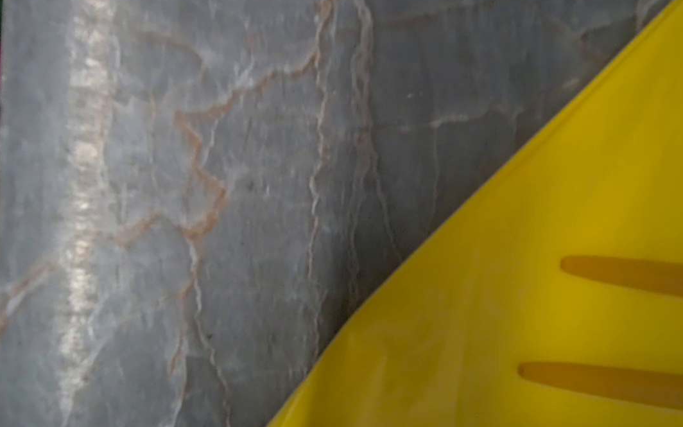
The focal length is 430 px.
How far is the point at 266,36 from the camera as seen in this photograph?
0.093m

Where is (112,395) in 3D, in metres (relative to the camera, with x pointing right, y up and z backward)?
(-0.053, -0.039, -0.093)

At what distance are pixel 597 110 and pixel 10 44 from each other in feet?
0.423

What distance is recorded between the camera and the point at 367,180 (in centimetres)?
10.1

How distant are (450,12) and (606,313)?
0.079 metres

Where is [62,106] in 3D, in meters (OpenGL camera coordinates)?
(-0.057, 0.021, -0.084)

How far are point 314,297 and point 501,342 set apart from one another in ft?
0.157

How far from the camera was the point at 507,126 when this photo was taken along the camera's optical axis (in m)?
0.108

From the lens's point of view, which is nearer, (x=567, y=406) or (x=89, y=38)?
(x=89, y=38)

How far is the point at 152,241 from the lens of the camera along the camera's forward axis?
0.091 m

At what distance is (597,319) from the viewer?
114 mm

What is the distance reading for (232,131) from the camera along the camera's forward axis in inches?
3.66

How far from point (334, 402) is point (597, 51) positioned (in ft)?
0.330

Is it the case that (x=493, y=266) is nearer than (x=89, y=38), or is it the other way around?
(x=89, y=38)

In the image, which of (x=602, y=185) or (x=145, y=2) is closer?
(x=145, y=2)

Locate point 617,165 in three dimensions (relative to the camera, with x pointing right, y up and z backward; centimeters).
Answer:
(6.5, 1.0, -11.1)

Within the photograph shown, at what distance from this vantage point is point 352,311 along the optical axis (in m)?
0.104

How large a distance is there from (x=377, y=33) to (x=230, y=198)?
0.047 meters

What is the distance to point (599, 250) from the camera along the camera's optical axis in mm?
112

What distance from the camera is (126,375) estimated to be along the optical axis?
0.093m

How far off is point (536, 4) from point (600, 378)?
0.288 ft
